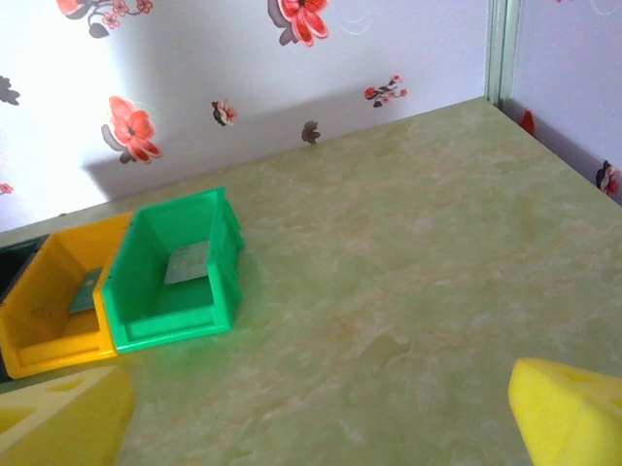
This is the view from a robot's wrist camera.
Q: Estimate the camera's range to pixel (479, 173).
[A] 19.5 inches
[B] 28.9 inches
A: A
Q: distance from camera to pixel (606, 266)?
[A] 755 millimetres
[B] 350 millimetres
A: B
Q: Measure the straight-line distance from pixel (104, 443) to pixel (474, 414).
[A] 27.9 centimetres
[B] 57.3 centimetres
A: A
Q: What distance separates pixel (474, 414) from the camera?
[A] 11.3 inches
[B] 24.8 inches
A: A
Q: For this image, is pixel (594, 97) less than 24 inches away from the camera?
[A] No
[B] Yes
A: B
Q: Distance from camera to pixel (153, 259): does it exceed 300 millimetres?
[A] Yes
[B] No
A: A
